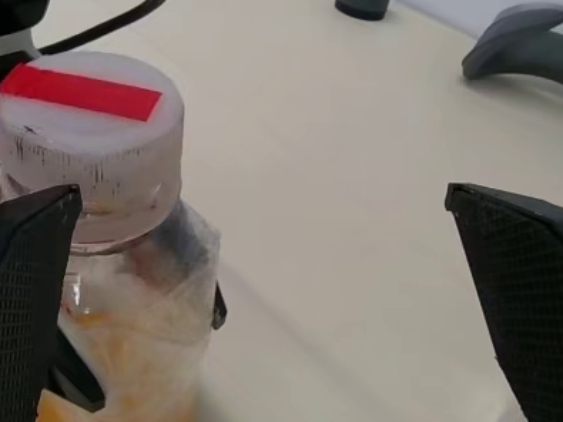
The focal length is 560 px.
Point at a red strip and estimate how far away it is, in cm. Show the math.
Pixel: (84, 91)
Endpoints: (6, 78), (155, 107)
Span in pixels = √((155 - 6)² + (107 - 78)²) = 152 px
Physical span ≈ 3.7 cm
Distance from the camera = focal length · physical span / span in pixels = 560 · 3.7 / 152 = 13.6 cm
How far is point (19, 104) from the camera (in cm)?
12.5
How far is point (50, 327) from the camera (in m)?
0.09
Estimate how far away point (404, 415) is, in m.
0.26
